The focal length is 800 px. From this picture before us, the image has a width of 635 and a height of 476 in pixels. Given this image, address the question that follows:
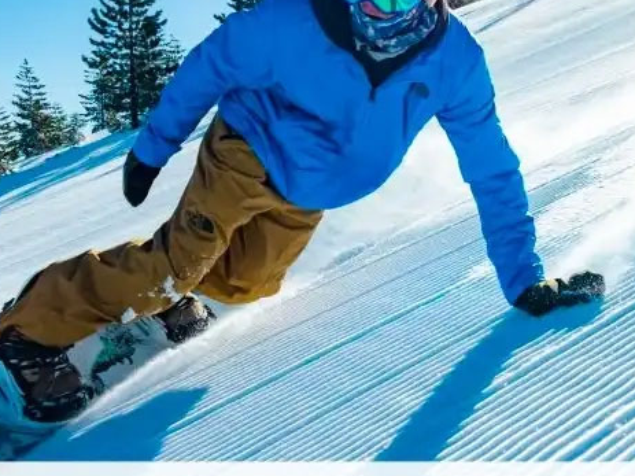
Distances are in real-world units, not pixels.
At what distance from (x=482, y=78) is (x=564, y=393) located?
1149 mm

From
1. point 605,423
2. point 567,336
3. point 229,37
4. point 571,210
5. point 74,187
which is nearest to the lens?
point 605,423

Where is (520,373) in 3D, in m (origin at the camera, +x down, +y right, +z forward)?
(0.36, 0.53, 2.04)

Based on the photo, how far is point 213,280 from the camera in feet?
10.7

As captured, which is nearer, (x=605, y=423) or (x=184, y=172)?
(x=605, y=423)

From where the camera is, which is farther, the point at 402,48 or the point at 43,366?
the point at 43,366

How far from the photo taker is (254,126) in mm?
2783

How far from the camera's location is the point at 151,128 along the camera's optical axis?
303cm

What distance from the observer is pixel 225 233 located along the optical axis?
2.89 m

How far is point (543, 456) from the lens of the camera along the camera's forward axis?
1.57m

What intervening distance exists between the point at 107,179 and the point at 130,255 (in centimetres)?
1072

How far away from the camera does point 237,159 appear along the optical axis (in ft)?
9.30

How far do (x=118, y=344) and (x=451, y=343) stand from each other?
132 centimetres

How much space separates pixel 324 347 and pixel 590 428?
136cm

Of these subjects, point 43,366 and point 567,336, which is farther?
point 43,366

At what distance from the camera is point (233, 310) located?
361cm

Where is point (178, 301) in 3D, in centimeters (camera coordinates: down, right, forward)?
(25, -54, 335)

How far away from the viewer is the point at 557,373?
1950mm

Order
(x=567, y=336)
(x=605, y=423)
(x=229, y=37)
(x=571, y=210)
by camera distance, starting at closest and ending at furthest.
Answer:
(x=605, y=423)
(x=567, y=336)
(x=229, y=37)
(x=571, y=210)

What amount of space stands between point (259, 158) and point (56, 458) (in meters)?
1.12

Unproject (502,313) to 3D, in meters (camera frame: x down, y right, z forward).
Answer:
(0.25, 0.60, 2.56)

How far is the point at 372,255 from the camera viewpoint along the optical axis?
4.17m

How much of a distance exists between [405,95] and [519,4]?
20163 millimetres
